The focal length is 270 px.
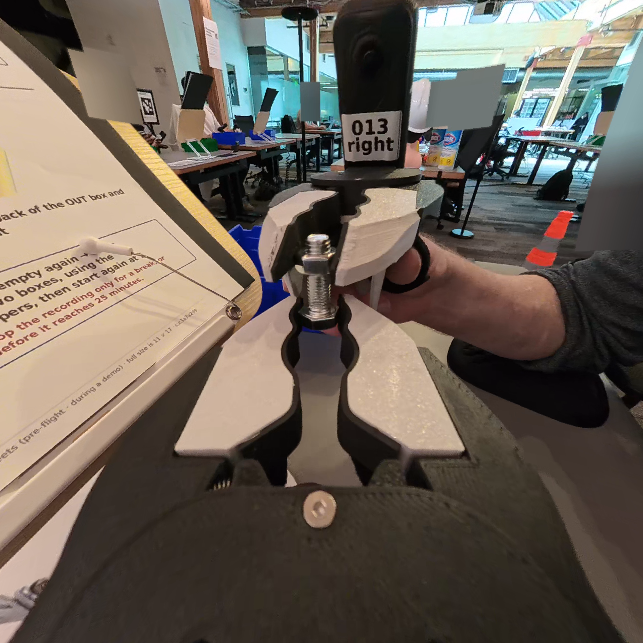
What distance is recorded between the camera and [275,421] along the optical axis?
0.225ft

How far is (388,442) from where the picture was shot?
0.064 metres

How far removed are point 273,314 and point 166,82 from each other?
282.37 inches

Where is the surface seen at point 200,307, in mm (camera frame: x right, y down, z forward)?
(-86, -10, 192)

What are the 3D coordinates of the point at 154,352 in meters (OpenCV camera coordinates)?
(-0.098, 0.018, 0.159)

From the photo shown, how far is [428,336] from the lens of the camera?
17.50 inches

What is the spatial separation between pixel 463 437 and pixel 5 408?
0.570 feet

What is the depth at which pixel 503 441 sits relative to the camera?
0.064 metres

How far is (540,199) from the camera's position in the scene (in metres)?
4.065

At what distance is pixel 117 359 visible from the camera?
14.6 centimetres

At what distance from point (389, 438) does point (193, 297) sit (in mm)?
173

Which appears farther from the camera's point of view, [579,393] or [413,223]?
[579,393]

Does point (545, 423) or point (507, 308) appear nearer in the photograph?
point (507, 308)

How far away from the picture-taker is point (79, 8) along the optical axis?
4.614 m

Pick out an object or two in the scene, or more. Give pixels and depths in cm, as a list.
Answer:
- printed sheet (87, 278): 15.5 cm
- hex nut (314, 266): 10.2 cm
- silver bolt (317, 288): 10.9 cm

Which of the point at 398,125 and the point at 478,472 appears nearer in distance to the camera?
the point at 478,472

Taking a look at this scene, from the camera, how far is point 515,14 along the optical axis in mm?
4892

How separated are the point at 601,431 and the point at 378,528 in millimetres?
425
